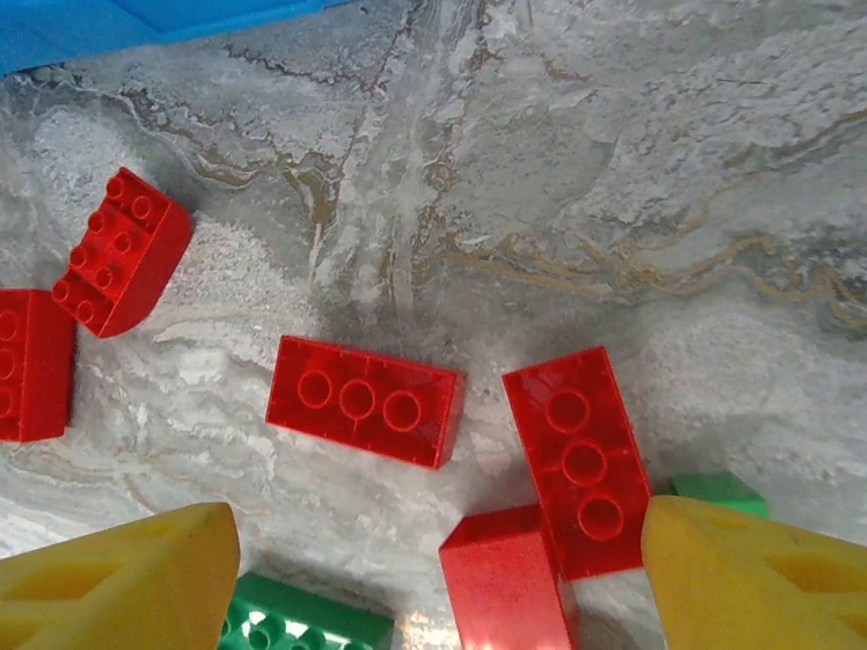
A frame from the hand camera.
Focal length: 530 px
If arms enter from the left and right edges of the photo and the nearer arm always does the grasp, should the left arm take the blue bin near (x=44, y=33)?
yes
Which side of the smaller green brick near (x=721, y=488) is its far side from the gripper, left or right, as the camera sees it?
right
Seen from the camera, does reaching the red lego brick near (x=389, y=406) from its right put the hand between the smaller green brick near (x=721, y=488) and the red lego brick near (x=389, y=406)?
yes
